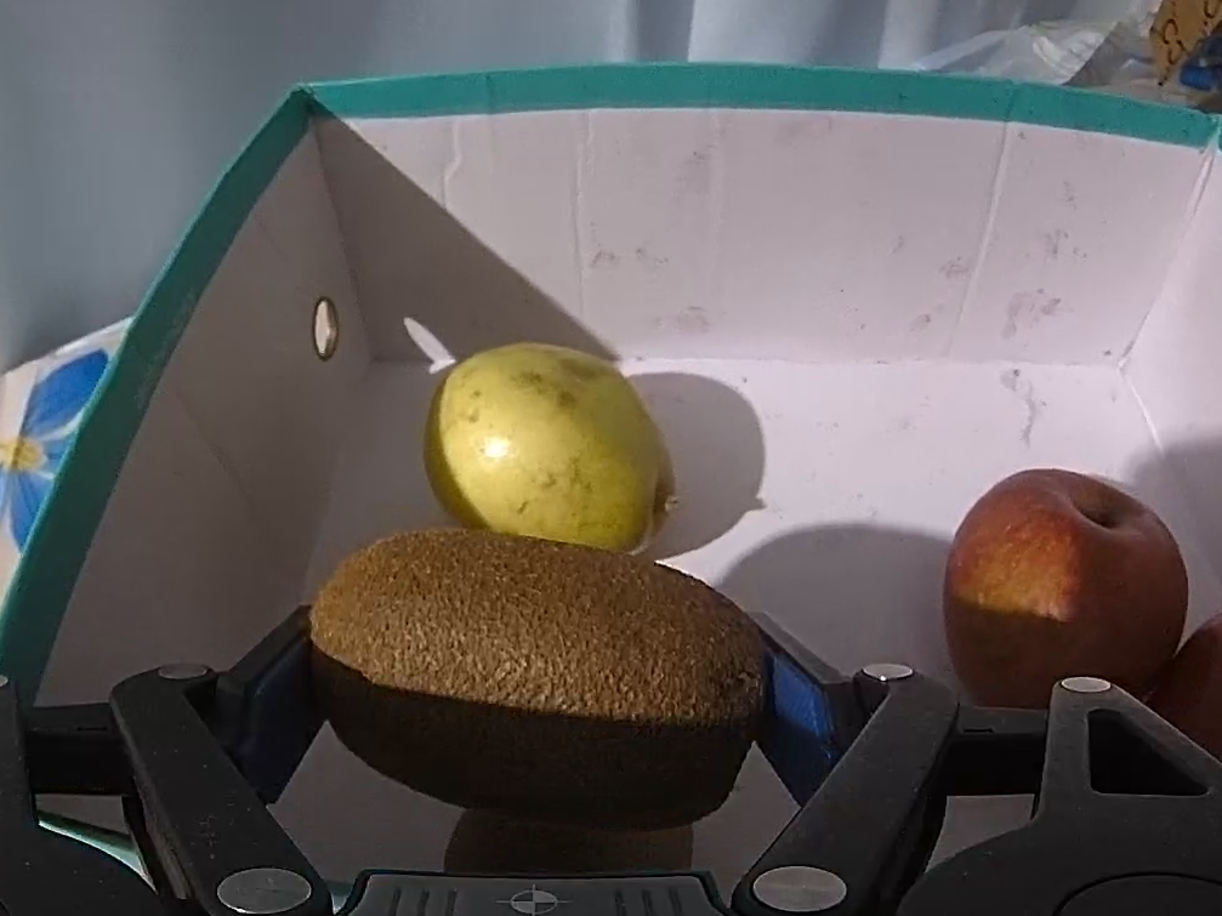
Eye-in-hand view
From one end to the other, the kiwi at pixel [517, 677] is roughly 0.06 metres.
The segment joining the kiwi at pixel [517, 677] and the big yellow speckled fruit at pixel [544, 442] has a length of 0.11 metres.
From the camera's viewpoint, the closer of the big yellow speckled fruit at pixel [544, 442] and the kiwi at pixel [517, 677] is the kiwi.
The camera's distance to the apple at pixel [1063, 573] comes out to 0.17 metres.
